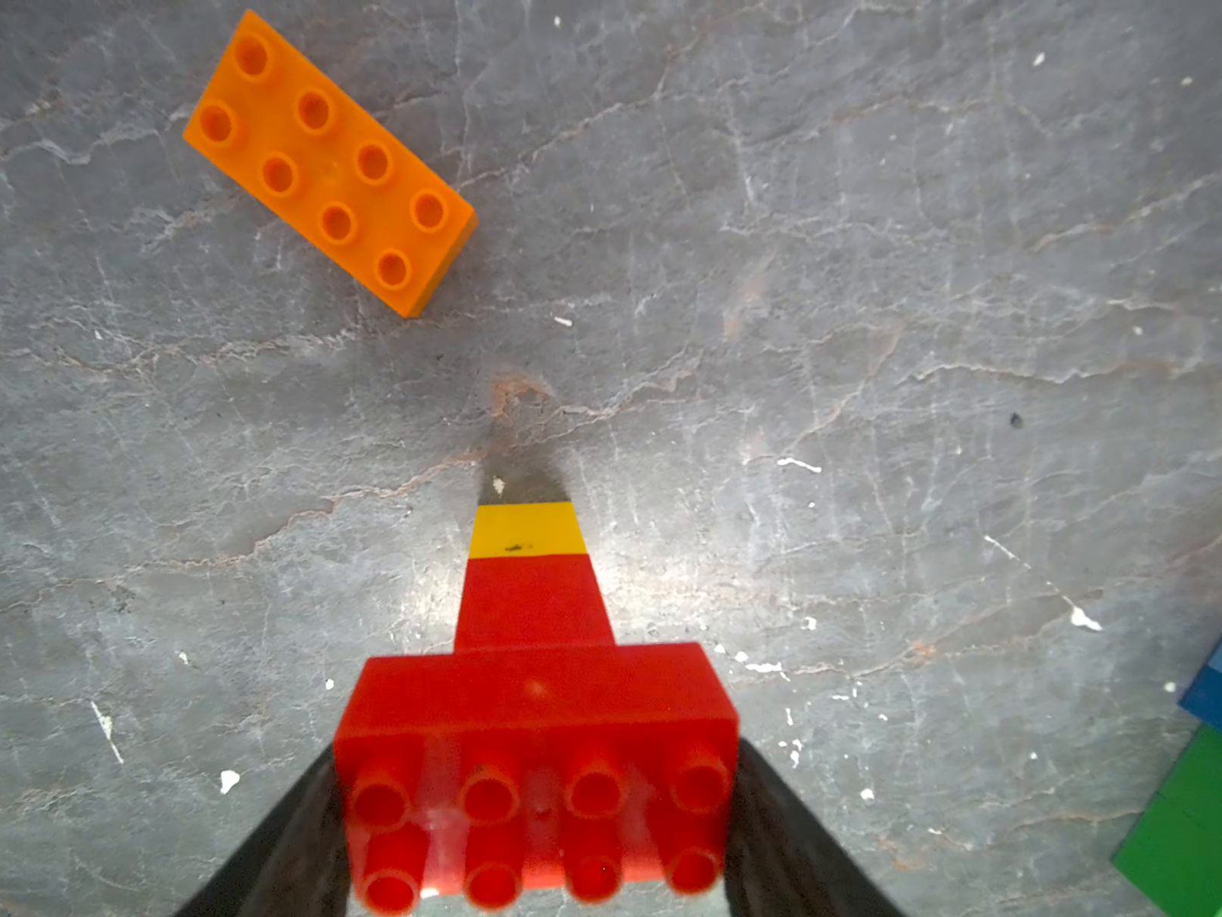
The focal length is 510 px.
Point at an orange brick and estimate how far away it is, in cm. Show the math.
Position in the image: (328, 161)
Edge pixels: (286, 221), (371, 116)
Apparent size = √((371 − 286)² + (221 − 116)²) = 135 px
Real size ≈ 3.2 cm
Depth = focal length × real size ÷ apparent size = 510 × 3.2 ÷ 135 = 12.1 cm
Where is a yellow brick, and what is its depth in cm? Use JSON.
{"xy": [527, 532], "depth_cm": 15.0}
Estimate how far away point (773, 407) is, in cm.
16.6
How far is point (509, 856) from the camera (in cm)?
8.1
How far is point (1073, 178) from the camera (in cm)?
15.3
